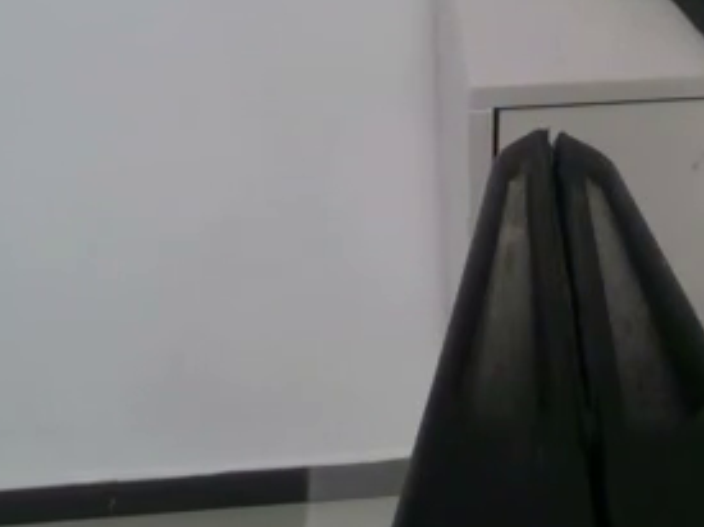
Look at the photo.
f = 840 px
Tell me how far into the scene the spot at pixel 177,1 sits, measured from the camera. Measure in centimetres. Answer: 54.6cm
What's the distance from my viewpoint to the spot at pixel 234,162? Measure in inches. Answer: 24.8in
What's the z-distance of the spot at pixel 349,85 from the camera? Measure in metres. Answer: 0.583m
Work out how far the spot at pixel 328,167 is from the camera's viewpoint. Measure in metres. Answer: 0.632m
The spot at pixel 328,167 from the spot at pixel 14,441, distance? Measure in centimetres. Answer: 45.4cm
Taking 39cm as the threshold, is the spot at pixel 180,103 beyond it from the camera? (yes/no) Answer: Yes
